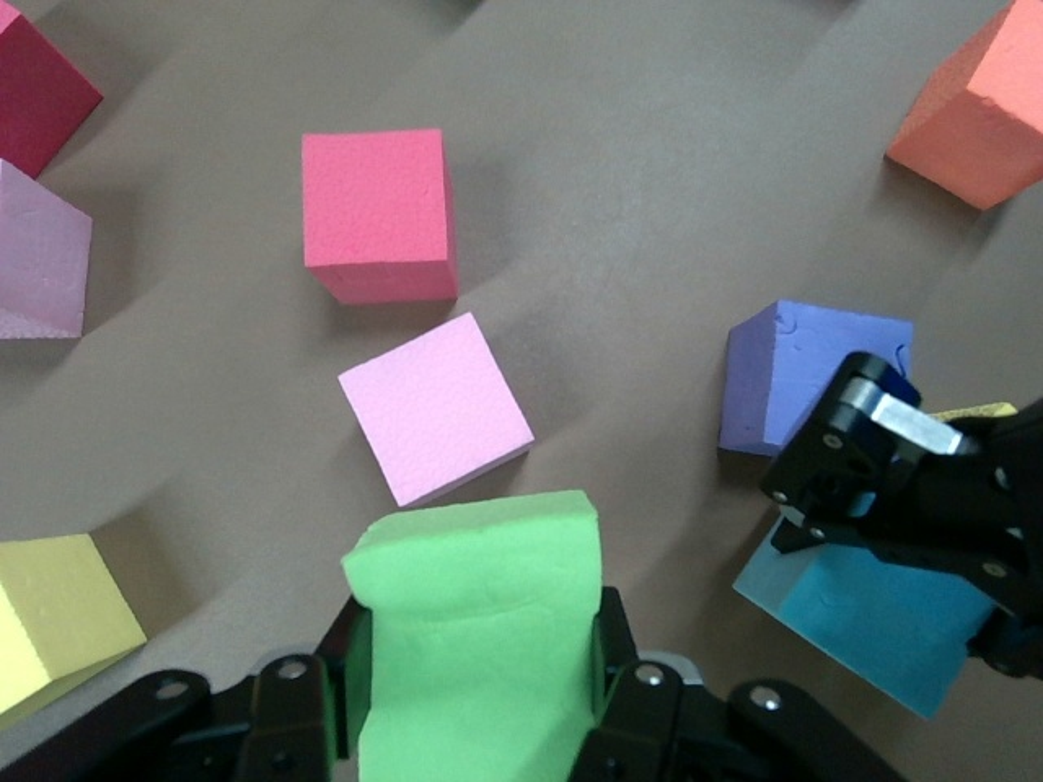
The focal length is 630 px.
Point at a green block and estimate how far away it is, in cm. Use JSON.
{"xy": [479, 590], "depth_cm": 13.7}
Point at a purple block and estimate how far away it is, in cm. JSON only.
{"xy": [44, 235], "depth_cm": 28.9}
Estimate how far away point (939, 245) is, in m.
0.337
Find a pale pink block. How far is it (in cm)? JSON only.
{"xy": [440, 416], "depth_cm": 25.4}
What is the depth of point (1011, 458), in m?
0.158
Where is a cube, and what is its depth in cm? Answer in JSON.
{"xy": [787, 351], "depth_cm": 26.4}
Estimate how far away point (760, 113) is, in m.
0.343
